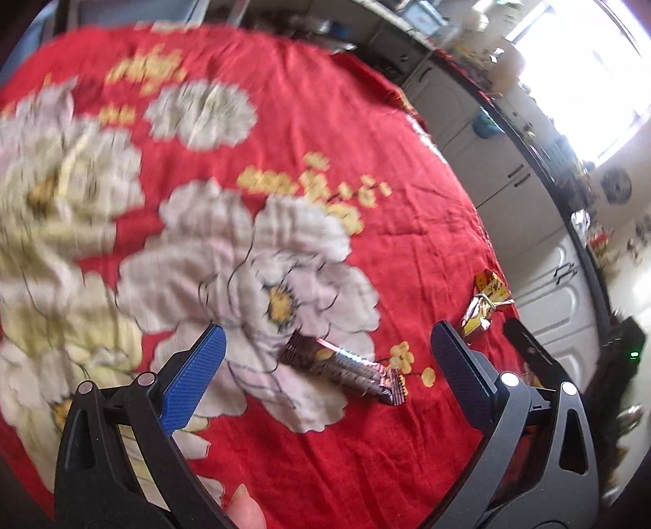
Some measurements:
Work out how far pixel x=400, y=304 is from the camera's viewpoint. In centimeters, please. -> 19.7 cm.
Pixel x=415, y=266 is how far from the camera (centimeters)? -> 22.7 cm.
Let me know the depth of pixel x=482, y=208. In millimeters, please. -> 1297 mm.
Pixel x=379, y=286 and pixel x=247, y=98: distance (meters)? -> 0.230 m.
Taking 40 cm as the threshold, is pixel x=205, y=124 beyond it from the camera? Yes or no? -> No.
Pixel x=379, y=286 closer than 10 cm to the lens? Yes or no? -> No.
